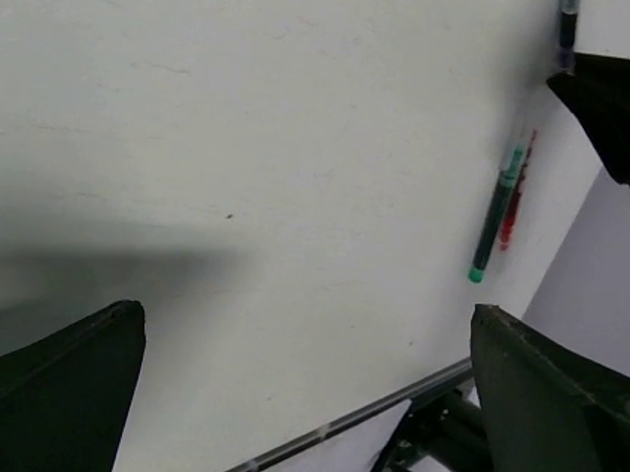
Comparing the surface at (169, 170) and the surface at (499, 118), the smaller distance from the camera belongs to the surface at (169, 170).
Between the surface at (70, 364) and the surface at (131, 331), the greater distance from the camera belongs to the surface at (131, 331).
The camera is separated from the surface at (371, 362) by 342 mm.
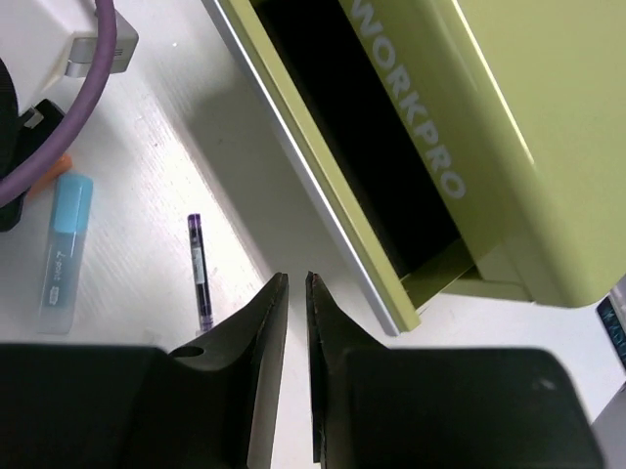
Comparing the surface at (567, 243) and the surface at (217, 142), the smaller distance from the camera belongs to the surface at (567, 243).
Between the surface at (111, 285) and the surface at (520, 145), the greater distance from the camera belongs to the surface at (111, 285).
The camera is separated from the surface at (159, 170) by 317 mm.
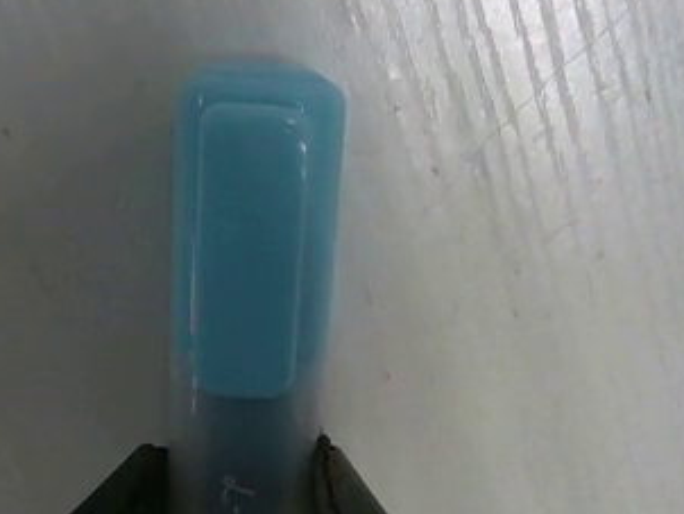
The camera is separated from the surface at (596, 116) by 139 mm.
